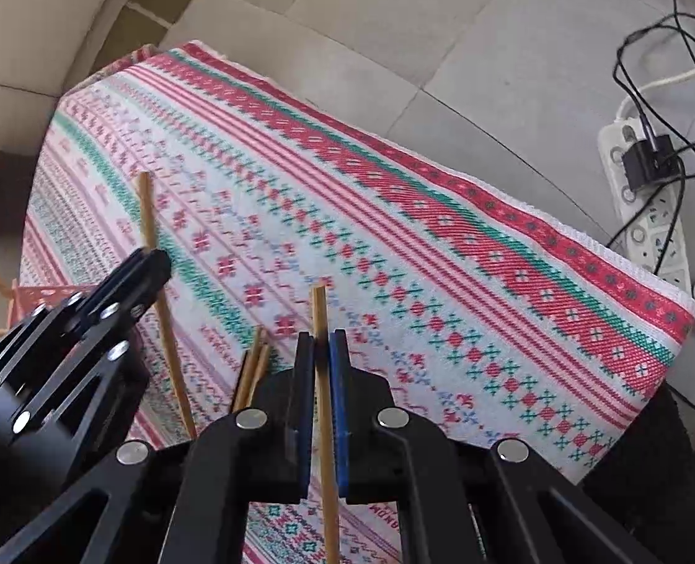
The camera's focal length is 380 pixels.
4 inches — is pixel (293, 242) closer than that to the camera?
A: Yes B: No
B
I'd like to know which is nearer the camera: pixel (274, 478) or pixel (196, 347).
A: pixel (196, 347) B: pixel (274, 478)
B
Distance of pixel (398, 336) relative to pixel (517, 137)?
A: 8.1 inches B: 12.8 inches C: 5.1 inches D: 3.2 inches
B
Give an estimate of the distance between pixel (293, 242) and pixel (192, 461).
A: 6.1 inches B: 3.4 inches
A
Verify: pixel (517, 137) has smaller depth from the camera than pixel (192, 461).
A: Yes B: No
B
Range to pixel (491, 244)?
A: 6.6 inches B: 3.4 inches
A
